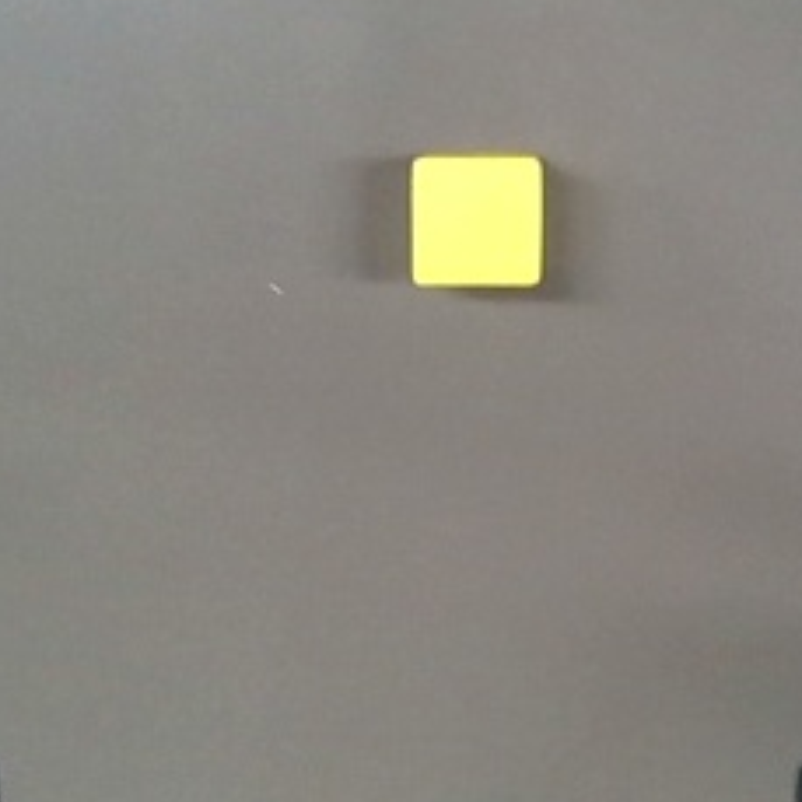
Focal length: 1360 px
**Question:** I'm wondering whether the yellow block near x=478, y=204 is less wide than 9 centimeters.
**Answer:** Yes

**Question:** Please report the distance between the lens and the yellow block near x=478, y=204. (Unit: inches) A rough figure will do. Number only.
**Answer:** 20

